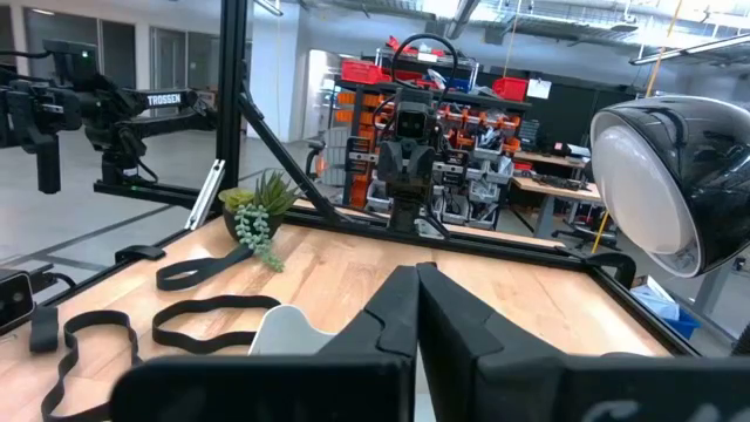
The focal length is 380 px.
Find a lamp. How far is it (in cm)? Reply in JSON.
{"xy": [670, 148], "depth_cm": 22.7}
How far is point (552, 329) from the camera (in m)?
0.51
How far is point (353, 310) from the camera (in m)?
0.48
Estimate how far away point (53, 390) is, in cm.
29.3
